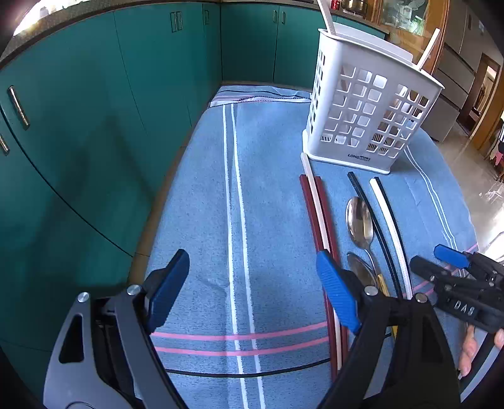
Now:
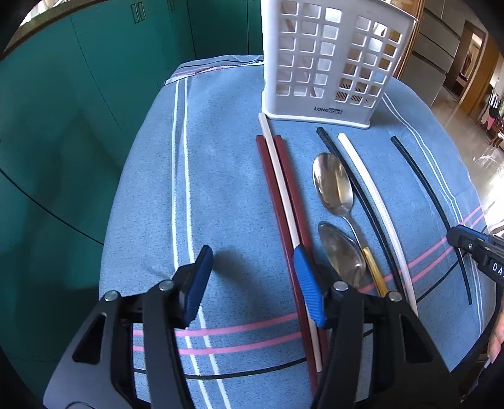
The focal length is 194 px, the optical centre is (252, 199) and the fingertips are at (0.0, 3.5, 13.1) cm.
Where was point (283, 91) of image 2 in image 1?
[327, 138]
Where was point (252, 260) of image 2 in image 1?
[296, 279]
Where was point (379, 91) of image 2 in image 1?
[402, 145]
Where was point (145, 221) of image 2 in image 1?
[201, 238]
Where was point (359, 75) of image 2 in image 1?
[389, 131]
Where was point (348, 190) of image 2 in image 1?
[370, 228]
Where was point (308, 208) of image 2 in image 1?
[339, 241]
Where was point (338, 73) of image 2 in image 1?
[373, 128]
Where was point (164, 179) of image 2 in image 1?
[219, 203]
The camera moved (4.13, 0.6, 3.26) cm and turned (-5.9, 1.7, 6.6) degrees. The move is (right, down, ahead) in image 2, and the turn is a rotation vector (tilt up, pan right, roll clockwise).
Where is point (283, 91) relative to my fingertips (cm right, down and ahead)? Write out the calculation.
Match in image 1: (327, 138)
Lens distortion: too large to triangulate
Depth by eye ≈ 17.5 cm
Right of the camera ≈ 3.3 cm
Down from the camera ≈ -11.1 cm
Offset = (right, down, depth) - fingertips = (3.3, -11.1, 17.5) - (0.0, 3.5, 13.1) = (3.3, -14.6, 4.4) cm
Between the fingers? no
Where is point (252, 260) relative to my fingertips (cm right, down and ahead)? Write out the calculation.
Match in image 1: (296, 279)
Lens distortion: too large to triangulate
Depth by eye ≈ 13.3 cm
Right of the camera = (x - centre x) × depth / focal length = (252 - 252) × 13.3 / 194 = 0.0 cm
Down from the camera = (y - centre y) × depth / focal length = (260 - 199) × 13.3 / 194 = 4.2 cm
Offset = (right, down, depth) - fingertips = (0.0, 4.2, 13.3) - (0.0, 3.5, 13.1) = (0.0, 0.7, 0.2) cm
Between the fingers? yes
